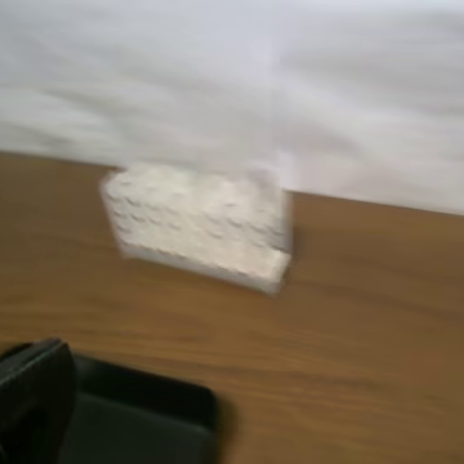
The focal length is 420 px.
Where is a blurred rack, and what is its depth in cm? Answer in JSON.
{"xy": [204, 224], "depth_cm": 40.3}
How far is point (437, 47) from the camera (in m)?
0.42
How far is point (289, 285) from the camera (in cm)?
43.4
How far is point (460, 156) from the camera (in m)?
0.48
